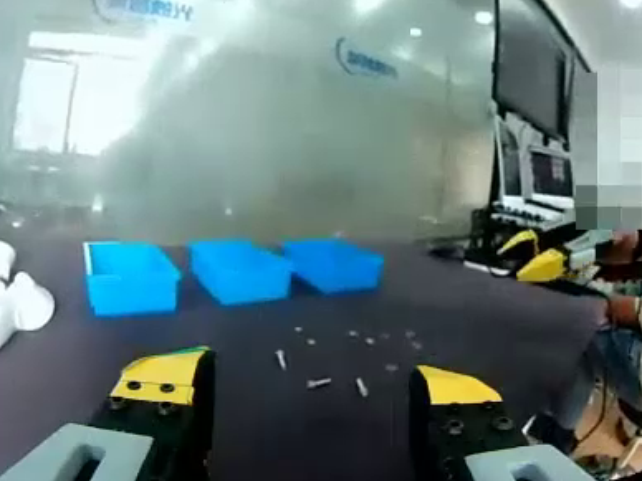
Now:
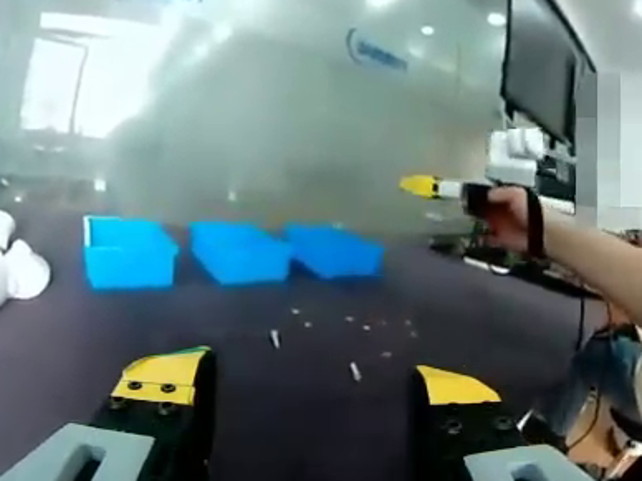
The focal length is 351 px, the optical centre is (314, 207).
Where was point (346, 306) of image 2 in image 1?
[349, 321]
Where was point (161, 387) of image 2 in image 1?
on the gripper
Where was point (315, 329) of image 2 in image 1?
[319, 347]
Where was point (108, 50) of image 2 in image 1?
[97, 71]
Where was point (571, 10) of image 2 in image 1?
[560, 8]
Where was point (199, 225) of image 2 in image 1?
[198, 245]
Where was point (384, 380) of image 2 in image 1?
[389, 393]
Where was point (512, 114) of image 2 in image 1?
[504, 114]
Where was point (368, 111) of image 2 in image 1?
[360, 119]
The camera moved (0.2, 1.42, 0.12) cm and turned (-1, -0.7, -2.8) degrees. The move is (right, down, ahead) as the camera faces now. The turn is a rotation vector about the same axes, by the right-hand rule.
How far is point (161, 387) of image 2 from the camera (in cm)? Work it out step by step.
Match in image 1: it moves with the camera, so can't triangulate
Estimated depth ≈ 7.6 cm
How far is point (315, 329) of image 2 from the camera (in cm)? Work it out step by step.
Match in image 1: (319, 347)
Lens distortion: too large to triangulate
Estimated depth ≈ 37.0 cm
